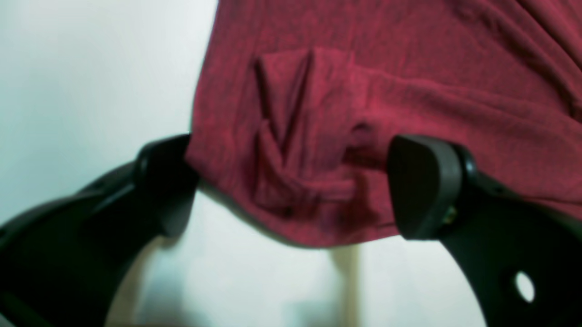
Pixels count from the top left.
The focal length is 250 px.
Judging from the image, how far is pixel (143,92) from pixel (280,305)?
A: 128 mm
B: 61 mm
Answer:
A
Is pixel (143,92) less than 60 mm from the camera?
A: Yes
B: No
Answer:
B
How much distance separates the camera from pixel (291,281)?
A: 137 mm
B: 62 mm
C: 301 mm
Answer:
A
